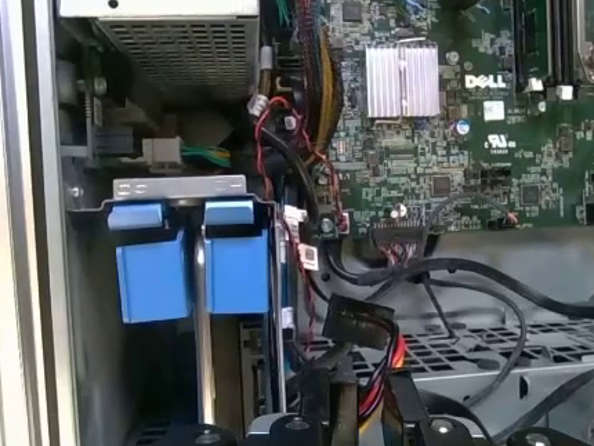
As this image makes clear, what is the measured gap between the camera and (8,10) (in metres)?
0.33

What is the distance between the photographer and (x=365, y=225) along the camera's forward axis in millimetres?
330

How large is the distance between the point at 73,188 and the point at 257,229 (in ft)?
0.21

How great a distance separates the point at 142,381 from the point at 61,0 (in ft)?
0.63

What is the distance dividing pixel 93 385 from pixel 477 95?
26.8 centimetres

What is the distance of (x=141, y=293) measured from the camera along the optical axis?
0.18m

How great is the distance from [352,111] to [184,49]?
0.14 metres

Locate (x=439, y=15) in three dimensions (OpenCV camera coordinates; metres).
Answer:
(0.087, -0.127, 0.331)

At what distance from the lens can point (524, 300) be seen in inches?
13.63

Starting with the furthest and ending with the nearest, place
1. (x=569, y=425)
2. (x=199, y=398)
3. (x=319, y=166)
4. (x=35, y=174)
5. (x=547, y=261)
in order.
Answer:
(x=547, y=261) → (x=319, y=166) → (x=569, y=425) → (x=199, y=398) → (x=35, y=174)

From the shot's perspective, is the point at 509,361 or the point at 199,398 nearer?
the point at 199,398

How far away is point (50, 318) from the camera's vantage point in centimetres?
17.4

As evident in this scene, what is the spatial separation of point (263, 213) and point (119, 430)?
4.79 inches

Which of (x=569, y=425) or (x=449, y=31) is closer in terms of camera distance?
(x=569, y=425)

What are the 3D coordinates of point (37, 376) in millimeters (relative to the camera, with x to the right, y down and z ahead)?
(-156, 93, 332)

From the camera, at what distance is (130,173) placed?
0.774 feet

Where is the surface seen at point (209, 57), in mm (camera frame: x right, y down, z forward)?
(-36, -67, 224)

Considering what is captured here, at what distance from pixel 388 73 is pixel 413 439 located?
25.5 centimetres

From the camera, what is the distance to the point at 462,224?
0.34 m

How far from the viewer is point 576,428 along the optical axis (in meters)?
0.24

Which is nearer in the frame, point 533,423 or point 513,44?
point 533,423

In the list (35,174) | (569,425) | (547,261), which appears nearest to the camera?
(35,174)

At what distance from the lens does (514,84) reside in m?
0.34
